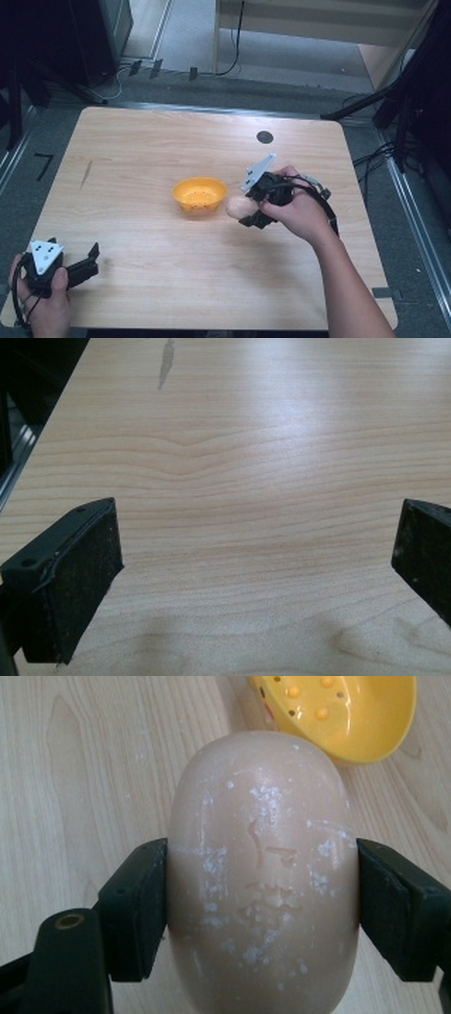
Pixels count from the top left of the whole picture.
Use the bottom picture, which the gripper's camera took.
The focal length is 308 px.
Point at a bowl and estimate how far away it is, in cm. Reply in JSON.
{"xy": [347, 715], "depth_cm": 17.2}
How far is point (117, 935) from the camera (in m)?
0.067
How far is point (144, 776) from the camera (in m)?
0.197
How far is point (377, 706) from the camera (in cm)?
16.1
